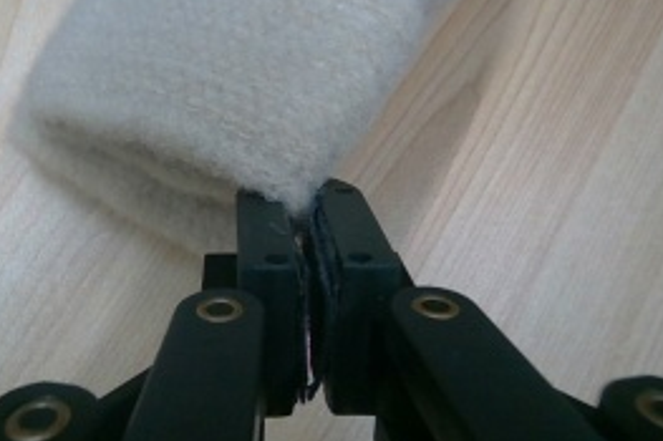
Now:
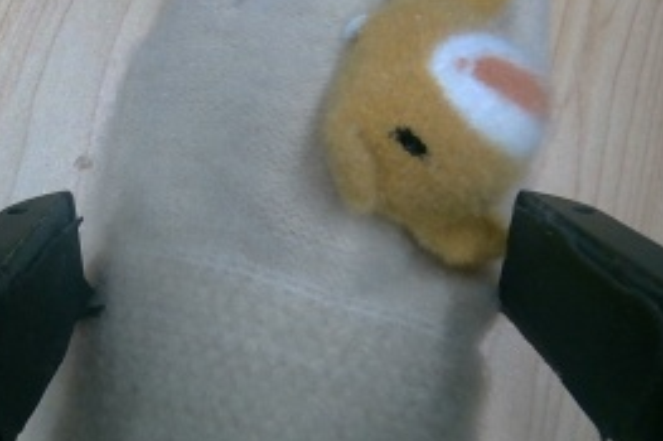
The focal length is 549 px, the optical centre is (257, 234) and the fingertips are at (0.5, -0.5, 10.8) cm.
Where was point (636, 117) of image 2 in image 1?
[588, 9]
